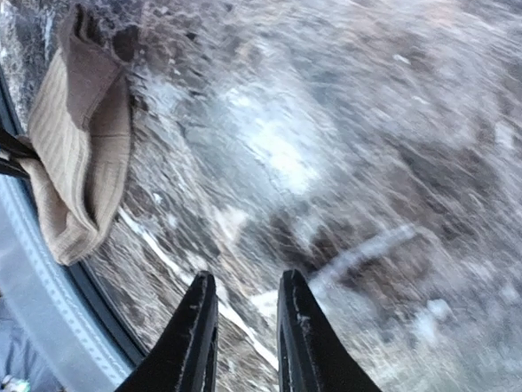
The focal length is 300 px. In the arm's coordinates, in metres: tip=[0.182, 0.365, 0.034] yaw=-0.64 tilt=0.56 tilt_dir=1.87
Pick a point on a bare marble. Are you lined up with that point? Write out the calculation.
Bare marble: pixel (322, 108)
Where the gripper would land: (283, 247)
Error right in the image ≈ 0.011 m
Error up in the image ≈ 0.047 m
Image right, in the arm's axes = (cos(yaw), sin(yaw)) = (cos(-0.64), sin(-0.64)) = (0.802, -0.597)
Image up, in the arm's axes = (-sin(yaw), cos(yaw)) = (0.597, 0.802)
Move = error right × image right + error up × image up = 0.011 × (0.802, -0.597) + 0.047 × (0.597, 0.802) = (0.037, 0.031) m
Target = tip + move = (0.182, 0.365) + (0.037, 0.031) = (0.219, 0.396) m
Distance to move = √(0.037² + 0.031²) = 0.048 m
Lined up (within 0.02 m)? 0.048 ≥ 0.02, so no
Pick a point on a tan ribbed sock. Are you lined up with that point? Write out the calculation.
Tan ribbed sock: pixel (80, 116)
Where the gripper would land: (283, 247)
Error right in the image ≈ -0.083 m
Error up in the image ≈ 0.044 m
Image right, in the arm's axes = (cos(yaw), sin(yaw)) = (cos(-0.64), sin(-0.64)) = (0.802, -0.597)
Image up, in the arm's axes = (-sin(yaw), cos(yaw)) = (0.597, 0.802)
Move = error right × image right + error up × image up = -0.083 × (0.802, -0.597) + 0.044 × (0.597, 0.802) = (-0.040, 0.085) m
Target = tip + move = (0.182, 0.365) + (-0.040, 0.085) = (0.142, 0.450) m
Distance to move = √((-0.040)² + 0.085²) = 0.094 m
Lined up (within 0.02 m)? 0.094 ≥ 0.02, so no
